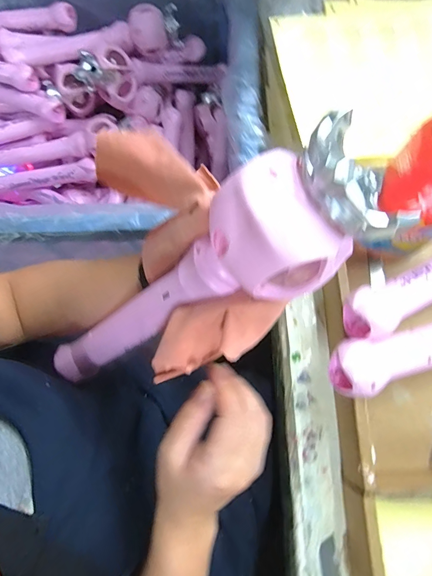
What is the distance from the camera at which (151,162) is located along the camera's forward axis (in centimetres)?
24.4

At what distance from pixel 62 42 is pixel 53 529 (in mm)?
845

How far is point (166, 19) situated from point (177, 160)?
64.2 cm

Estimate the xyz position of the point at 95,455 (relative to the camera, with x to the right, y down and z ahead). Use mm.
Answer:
(-98, 136, 281)

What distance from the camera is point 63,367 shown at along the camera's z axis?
36.4cm

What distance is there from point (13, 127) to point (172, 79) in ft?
1.175

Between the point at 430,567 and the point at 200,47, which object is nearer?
the point at 430,567

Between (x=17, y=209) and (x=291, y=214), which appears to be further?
(x=17, y=209)

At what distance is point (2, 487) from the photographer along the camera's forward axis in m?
0.222

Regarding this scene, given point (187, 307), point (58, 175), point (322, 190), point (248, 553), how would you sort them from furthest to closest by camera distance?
point (58, 175), point (248, 553), point (187, 307), point (322, 190)

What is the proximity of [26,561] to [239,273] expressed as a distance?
210mm

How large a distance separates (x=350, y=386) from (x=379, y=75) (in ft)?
1.323

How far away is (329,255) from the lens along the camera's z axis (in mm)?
179

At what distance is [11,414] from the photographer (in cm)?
24.6

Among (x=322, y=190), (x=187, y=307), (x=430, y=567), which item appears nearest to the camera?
(x=322, y=190)

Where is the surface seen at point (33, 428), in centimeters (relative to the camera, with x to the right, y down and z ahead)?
(-13.3, 10.3, 25.3)

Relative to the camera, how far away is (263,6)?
1.580 ft

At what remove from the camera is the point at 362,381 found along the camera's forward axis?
0.296 metres

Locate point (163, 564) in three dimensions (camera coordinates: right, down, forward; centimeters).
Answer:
(-4.0, 21.3, 26.6)

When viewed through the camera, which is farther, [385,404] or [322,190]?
[385,404]

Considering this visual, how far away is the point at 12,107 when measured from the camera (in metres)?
0.747

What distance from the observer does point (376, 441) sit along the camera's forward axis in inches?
14.58

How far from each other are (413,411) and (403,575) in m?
0.170
